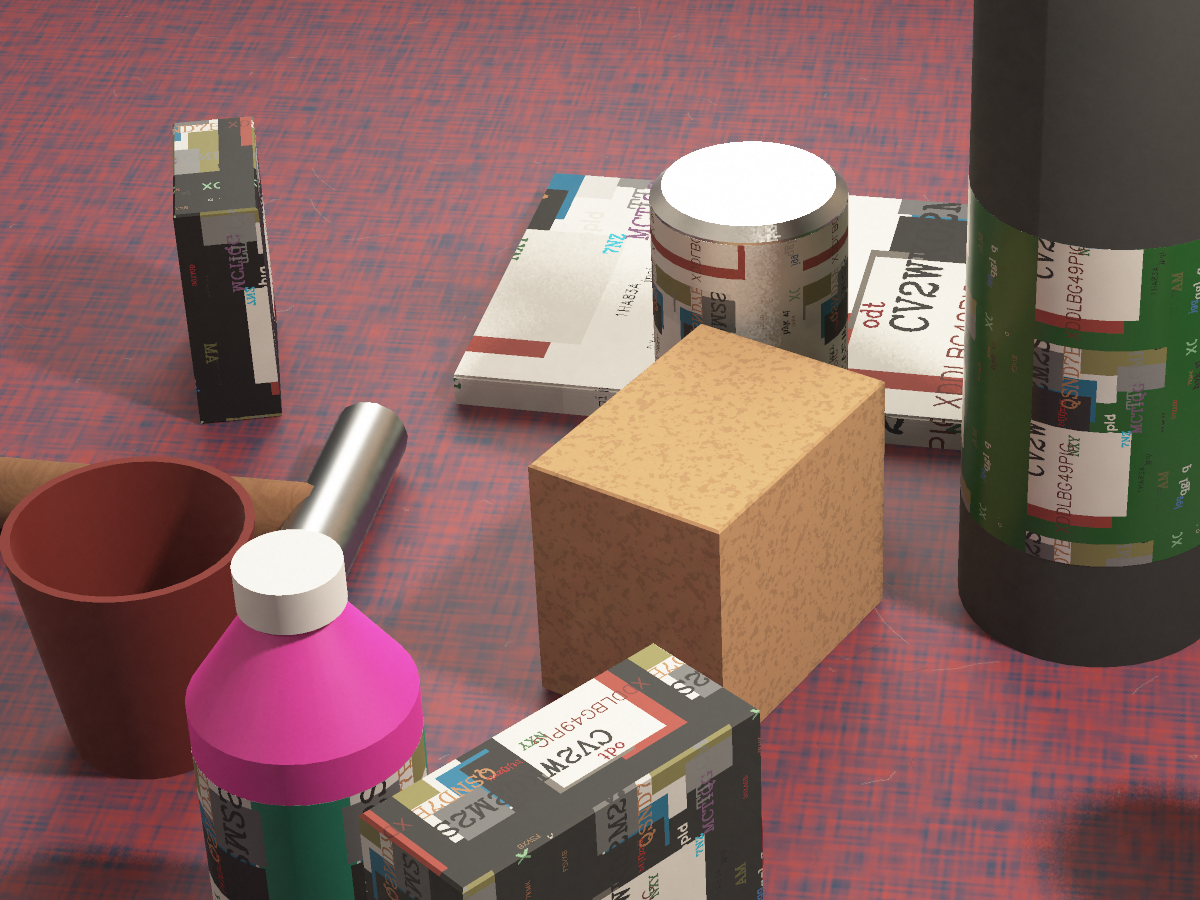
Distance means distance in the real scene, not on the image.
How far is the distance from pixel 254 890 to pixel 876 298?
420mm

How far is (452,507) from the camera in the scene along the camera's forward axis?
3.573 feet

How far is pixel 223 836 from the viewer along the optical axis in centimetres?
84.5

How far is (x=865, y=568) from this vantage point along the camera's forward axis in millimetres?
1013

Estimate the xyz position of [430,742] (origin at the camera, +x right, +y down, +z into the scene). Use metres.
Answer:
(-0.054, 0.093, 0.980)

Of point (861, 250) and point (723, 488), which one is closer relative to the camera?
point (723, 488)

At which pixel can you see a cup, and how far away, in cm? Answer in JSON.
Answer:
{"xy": [136, 638], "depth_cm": 92.9}

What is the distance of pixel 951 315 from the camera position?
3.804 feet

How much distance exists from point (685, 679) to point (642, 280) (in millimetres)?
486

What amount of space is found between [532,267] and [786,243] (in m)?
0.219

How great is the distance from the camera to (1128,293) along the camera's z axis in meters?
0.921

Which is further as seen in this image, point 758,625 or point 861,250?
point 861,250

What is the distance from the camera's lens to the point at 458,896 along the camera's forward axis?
66.3cm

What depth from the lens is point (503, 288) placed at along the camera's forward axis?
119.0cm

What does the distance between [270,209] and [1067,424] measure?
1.436 ft

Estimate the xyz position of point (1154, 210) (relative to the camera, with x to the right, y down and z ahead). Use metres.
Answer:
(0.162, -0.070, 0.905)

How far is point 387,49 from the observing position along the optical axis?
54.88 inches

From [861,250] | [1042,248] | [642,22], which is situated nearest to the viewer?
[1042,248]
